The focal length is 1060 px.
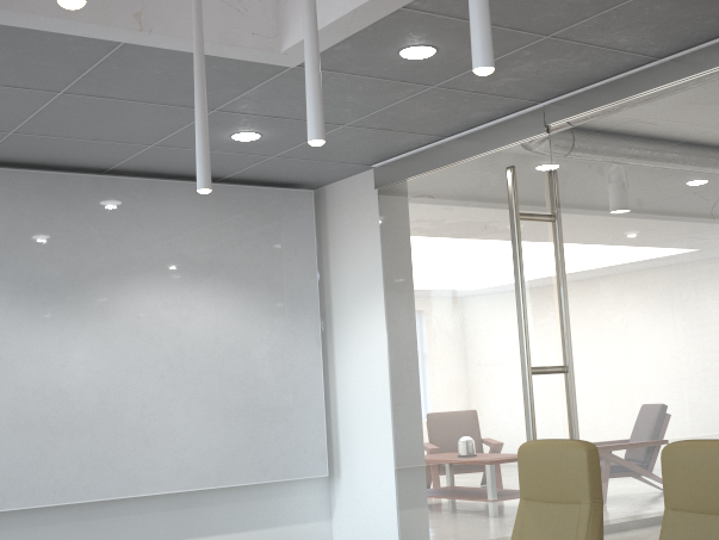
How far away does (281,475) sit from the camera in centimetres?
874

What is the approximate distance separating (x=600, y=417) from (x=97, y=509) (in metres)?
3.88

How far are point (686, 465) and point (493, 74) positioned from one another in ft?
10.2

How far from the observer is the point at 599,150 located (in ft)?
21.9

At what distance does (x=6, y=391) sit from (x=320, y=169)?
301 cm

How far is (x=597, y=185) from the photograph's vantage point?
667cm

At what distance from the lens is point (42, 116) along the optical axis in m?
6.68

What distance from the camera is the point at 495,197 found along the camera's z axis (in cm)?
747

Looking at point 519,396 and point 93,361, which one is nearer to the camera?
point 519,396

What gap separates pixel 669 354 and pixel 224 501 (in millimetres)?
4054

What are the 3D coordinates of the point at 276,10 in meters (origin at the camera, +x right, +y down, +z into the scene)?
(-0.45, -1.40, 5.70)

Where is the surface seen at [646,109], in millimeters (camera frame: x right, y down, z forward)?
(1732, -970, 6361)

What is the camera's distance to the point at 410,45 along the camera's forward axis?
573 cm

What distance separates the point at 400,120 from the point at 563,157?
1.16 m

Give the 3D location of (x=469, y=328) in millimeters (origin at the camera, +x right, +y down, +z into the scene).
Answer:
(797, 424, 7681)

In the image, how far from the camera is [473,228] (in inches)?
301

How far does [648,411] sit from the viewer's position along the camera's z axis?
6313 millimetres

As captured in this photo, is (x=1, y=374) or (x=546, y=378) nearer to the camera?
(x=546, y=378)

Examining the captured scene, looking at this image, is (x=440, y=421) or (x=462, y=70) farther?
(x=440, y=421)

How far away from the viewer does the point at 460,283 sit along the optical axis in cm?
777

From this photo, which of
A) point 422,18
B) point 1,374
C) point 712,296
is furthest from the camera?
point 1,374

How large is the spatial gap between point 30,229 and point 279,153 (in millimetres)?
1932

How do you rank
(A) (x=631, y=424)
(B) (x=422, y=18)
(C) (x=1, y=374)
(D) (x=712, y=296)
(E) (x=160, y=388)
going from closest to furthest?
(B) (x=422, y=18) → (D) (x=712, y=296) → (A) (x=631, y=424) → (C) (x=1, y=374) → (E) (x=160, y=388)
